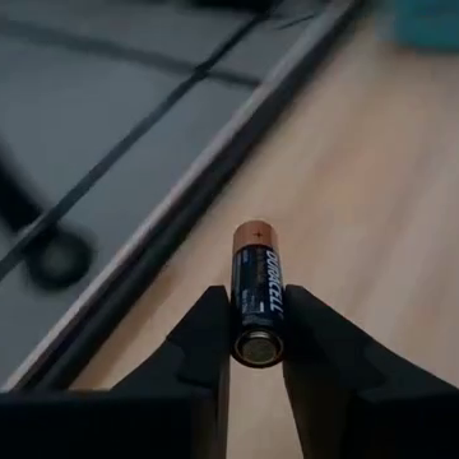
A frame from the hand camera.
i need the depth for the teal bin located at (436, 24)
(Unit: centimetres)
Its depth is about 37.0 centimetres.
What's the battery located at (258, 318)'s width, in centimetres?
My estimate is 1.2 centimetres.
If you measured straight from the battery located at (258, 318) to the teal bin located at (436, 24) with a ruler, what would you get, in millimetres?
Close to 397 millimetres.
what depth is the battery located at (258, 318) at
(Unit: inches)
I'd estimate 3.6 inches.
